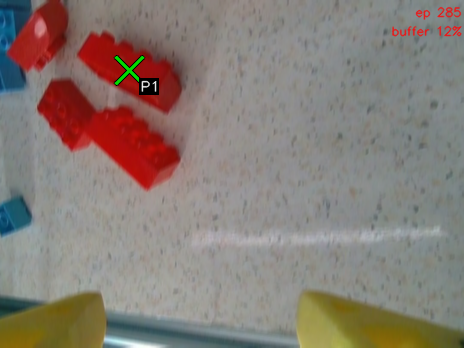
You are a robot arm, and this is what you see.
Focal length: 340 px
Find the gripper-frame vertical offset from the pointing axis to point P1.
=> up by 43 millimeters
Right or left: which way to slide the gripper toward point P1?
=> left
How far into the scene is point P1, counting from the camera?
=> approximately 206 millimeters
